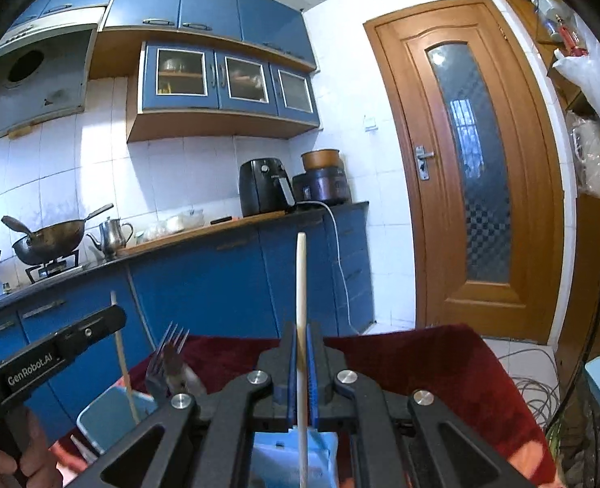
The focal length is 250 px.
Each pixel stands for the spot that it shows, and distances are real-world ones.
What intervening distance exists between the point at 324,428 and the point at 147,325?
70.5 cm

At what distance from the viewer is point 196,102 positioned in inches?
34.84

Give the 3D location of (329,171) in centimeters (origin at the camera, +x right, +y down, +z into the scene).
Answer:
(15.9, -39.6, 131.1)

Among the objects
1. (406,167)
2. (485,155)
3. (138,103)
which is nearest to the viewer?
(138,103)

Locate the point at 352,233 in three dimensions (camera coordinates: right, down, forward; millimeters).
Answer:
(289, -62, 1343)

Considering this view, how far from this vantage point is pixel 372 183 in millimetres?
1372

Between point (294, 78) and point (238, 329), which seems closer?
point (238, 329)

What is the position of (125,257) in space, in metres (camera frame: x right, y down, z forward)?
(-0.457, 0.026, 0.535)

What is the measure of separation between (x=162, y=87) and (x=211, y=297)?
34.64 inches

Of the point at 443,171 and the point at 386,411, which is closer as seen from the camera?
the point at 386,411

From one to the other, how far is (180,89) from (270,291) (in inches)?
37.19

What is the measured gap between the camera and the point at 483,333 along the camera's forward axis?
40.21 inches

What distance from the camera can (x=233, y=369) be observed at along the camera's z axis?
33.7 cm

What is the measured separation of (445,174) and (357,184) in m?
0.532

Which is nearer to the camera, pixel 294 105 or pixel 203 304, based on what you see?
pixel 203 304

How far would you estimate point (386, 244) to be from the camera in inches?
54.95

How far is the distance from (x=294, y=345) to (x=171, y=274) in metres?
0.667

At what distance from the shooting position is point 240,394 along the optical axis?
66 mm

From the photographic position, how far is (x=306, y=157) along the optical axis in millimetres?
1364

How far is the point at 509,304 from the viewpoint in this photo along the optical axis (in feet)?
3.009

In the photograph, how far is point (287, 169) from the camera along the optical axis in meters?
1.688

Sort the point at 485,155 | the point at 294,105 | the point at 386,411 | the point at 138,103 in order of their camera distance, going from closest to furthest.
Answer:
the point at 386,411
the point at 138,103
the point at 485,155
the point at 294,105

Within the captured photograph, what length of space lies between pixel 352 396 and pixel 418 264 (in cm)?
136.6
